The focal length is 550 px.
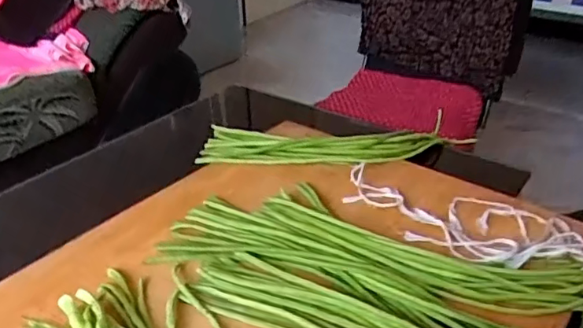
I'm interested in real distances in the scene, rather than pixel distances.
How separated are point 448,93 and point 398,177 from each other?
2.319ft

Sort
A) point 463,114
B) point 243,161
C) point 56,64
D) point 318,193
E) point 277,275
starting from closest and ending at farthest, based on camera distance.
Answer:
point 277,275, point 318,193, point 243,161, point 56,64, point 463,114

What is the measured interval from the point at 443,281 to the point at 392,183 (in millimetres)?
222

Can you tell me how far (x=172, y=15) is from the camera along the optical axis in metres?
1.41

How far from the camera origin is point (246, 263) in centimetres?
59.9

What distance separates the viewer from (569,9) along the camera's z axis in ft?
6.90

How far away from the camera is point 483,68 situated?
1.41m

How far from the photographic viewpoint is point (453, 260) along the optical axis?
59.9 centimetres

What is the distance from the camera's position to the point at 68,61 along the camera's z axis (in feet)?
4.22

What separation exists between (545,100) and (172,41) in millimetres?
1502

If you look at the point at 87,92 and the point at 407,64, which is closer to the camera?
the point at 87,92

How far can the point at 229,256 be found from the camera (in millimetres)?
610

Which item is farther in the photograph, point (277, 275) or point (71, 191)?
point (71, 191)

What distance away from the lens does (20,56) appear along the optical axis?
1326mm

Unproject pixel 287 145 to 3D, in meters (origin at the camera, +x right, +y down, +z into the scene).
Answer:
(-0.006, -0.028, 0.819)

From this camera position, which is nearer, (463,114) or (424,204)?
(424,204)

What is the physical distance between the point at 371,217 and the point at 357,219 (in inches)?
0.73

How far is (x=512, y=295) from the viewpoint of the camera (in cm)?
55.9

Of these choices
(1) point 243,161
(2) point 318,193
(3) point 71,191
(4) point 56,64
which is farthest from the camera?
(4) point 56,64

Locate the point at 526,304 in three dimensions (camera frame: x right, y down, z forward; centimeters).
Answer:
(23.4, 14.0, 55.3)

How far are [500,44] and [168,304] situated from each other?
1.16m

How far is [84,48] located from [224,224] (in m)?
0.88

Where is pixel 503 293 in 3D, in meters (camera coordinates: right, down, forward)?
(0.213, 0.131, 0.559)
